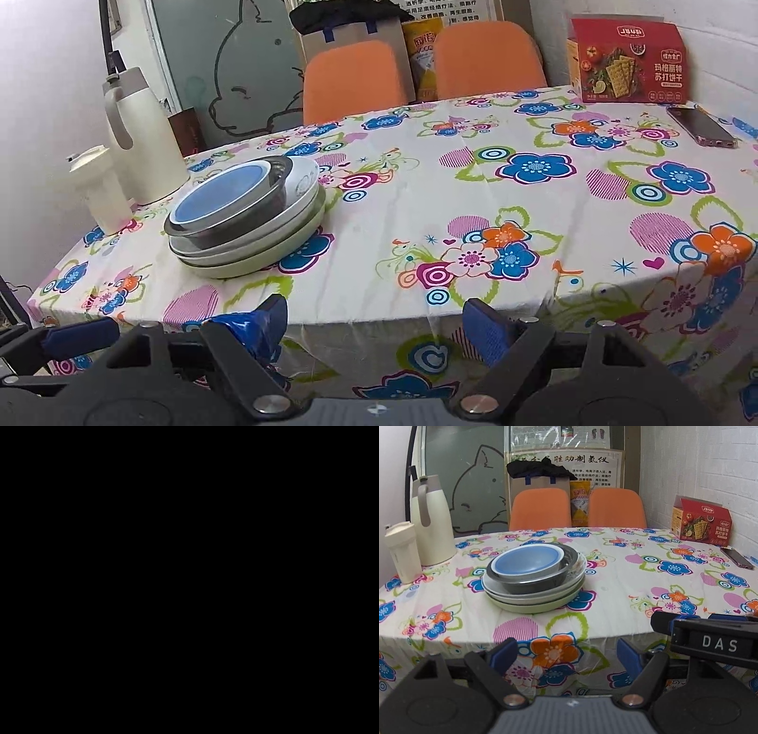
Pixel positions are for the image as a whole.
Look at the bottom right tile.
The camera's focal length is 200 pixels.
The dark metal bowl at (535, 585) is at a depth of 10.4 inches.
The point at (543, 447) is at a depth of 52.8 inches.
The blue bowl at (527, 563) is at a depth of 13.4 inches.
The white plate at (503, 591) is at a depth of 10.9 inches.
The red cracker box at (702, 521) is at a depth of 23.6 inches.
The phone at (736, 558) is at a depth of 19.0 inches.
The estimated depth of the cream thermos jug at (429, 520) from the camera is 16.3 inches.
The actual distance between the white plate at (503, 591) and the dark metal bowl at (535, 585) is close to 2.0 inches.
